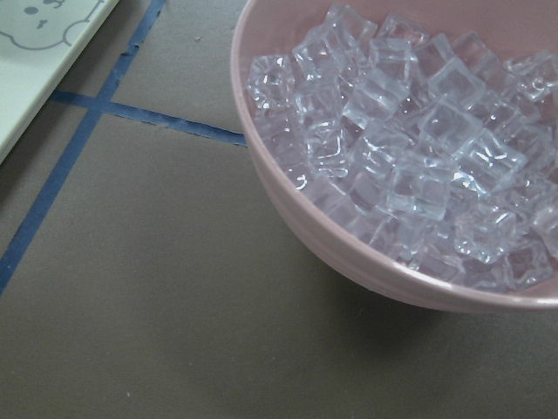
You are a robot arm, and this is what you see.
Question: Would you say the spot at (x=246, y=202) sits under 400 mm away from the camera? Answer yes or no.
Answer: Yes

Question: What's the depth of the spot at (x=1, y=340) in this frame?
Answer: Approximately 196 mm

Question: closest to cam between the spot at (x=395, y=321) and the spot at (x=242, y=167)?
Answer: The spot at (x=395, y=321)

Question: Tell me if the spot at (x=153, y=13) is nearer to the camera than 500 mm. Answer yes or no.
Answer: Yes

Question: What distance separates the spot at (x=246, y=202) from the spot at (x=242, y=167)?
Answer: Approximately 25 mm

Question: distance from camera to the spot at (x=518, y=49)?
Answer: Approximately 223 mm

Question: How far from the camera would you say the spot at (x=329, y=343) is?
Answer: Approximately 211 mm

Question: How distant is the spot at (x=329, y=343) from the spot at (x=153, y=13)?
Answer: Approximately 269 mm

